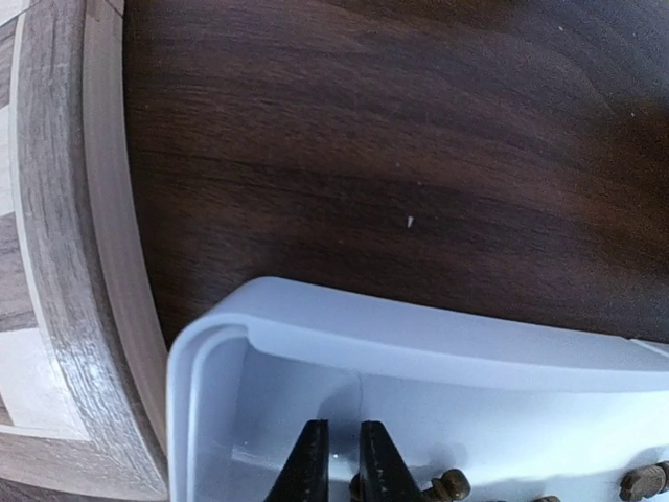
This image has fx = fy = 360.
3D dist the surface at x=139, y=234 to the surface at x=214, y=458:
0.064 metres
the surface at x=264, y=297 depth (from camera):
0.070 metres
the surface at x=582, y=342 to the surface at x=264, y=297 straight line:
0.089 metres
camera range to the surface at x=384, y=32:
0.088 metres
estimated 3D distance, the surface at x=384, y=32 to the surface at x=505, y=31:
0.041 metres
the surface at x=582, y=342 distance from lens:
0.084 metres
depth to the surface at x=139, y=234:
0.089 metres
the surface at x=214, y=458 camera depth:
0.076 metres
